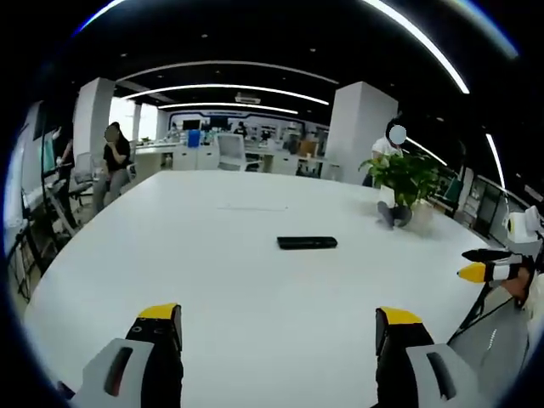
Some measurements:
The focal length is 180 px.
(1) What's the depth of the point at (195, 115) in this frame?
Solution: 4.47 meters
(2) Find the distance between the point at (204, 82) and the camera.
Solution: 3.16 meters
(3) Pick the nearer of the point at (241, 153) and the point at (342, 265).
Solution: the point at (342, 265)
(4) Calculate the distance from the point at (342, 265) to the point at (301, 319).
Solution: 0.17 meters
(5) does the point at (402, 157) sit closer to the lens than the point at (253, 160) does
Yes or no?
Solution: yes
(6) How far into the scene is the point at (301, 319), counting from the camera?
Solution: 0.24 meters
